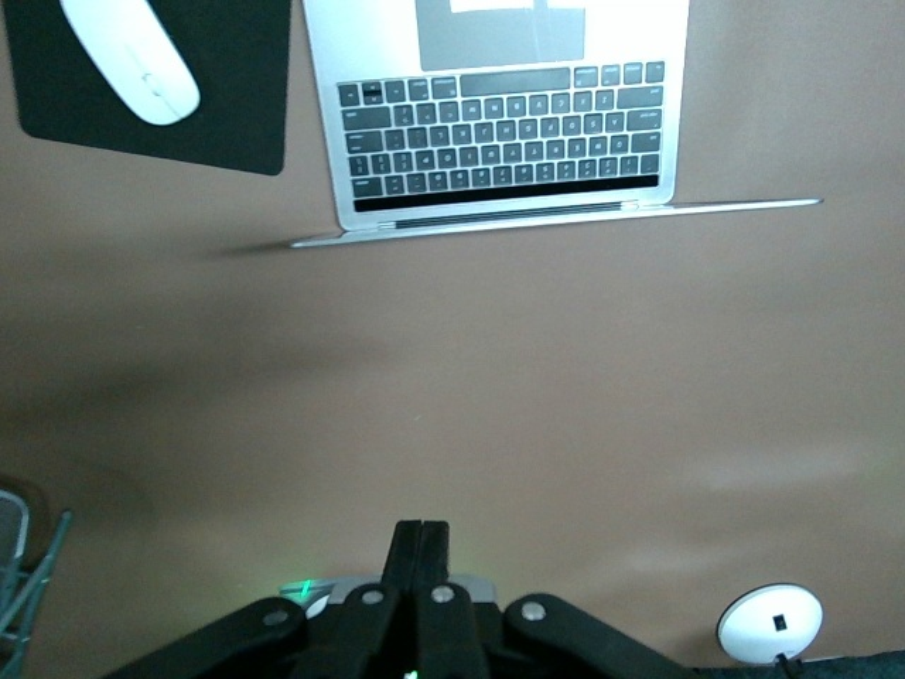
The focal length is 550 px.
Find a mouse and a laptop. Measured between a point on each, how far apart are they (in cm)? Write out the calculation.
Mouse: pixel (120, 34), depth ≈ 39.9 cm
Laptop: pixel (475, 113), depth ≈ 45.5 cm
Gap across the image ≈ 26.5 cm
Depth gap = 45.5 - 39.9 = 5.6 cm
Total distance = √(gap across the image² + depth gap²) = √(26.5² + 5.6²) = 27.1 cm
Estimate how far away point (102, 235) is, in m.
0.476
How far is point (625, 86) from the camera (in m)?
0.458
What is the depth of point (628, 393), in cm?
58.2
